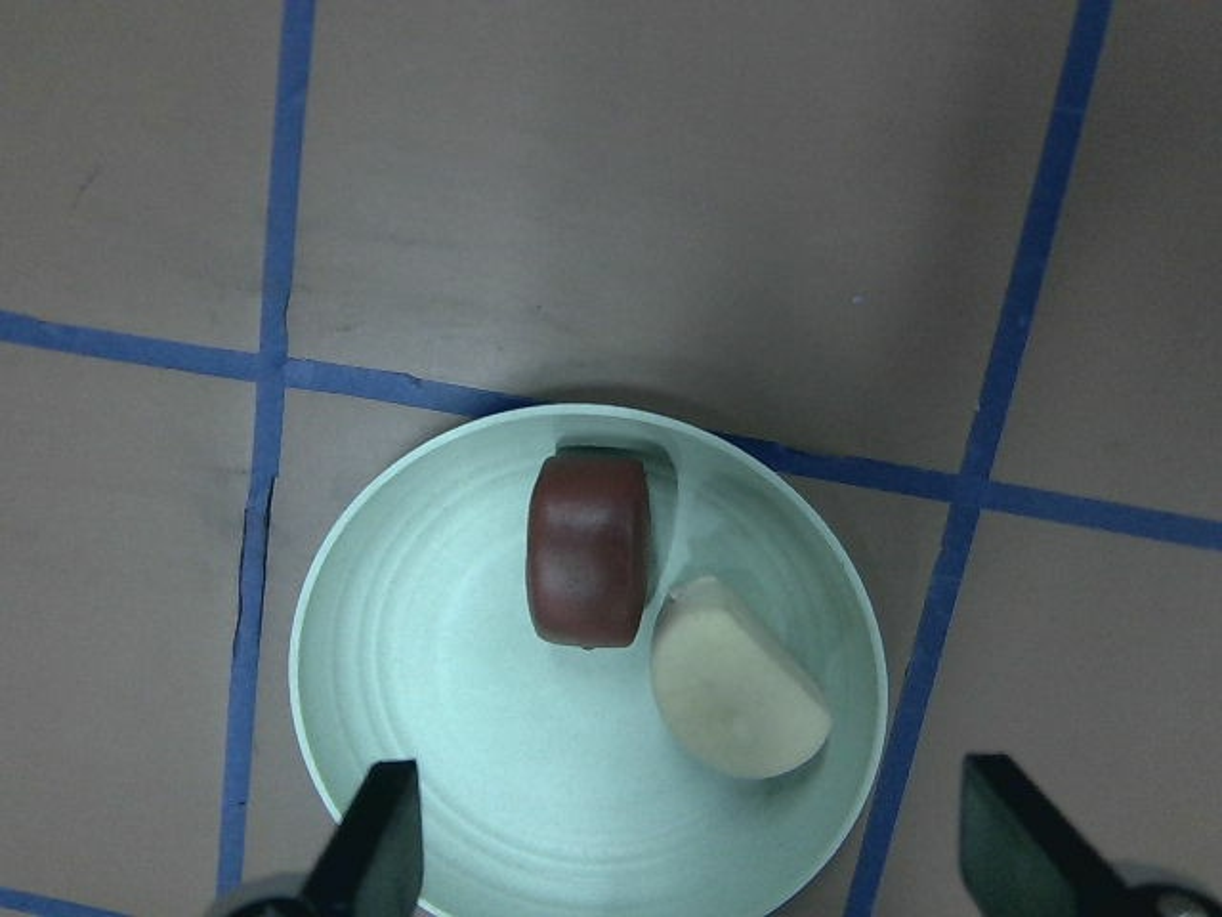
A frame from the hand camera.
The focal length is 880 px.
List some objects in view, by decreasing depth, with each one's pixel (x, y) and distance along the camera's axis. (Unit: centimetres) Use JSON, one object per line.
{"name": "light green plate", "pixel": [554, 784], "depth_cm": 32.6}
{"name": "dark brown block", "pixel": [589, 511], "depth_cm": 26.8}

